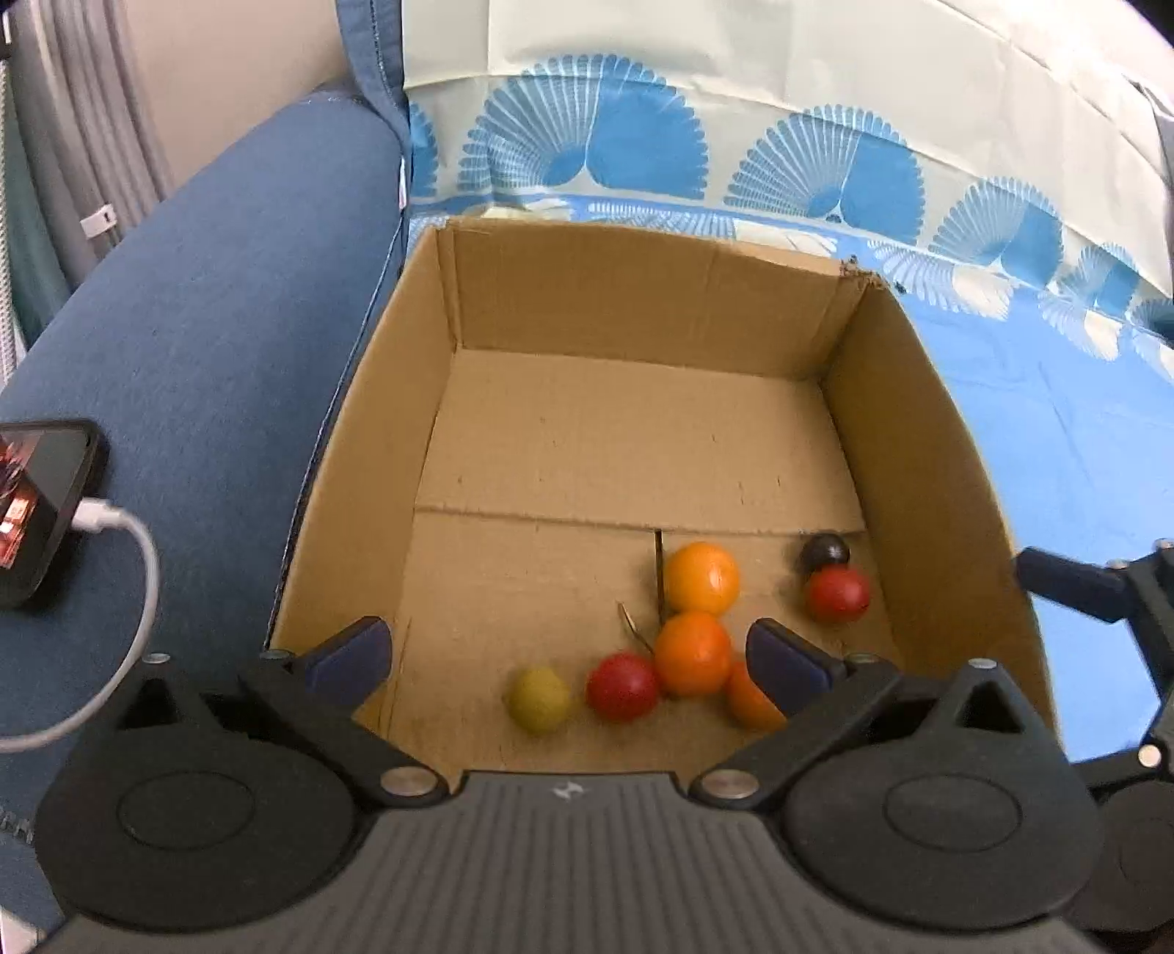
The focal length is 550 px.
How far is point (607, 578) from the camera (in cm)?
28.1
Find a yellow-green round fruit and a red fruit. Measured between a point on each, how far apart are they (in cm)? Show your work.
Yellow-green round fruit: pixel (540, 697), depth ≈ 22.3 cm
Red fruit: pixel (621, 687), depth ≈ 22.0 cm
Offset across the image ≈ 3.5 cm
Depth offset = 22.3 − 22.0 = 0.3 cm
Straight-line distance = √(offset across the image² + depth offset²) = √(3.5² + 0.3²) = 3.5 cm
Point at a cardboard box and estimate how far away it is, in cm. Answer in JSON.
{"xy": [556, 395], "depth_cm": 34.7}
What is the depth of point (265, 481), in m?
0.235
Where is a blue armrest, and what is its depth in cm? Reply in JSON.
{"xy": [210, 346], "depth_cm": 21.6}
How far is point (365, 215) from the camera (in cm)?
37.4
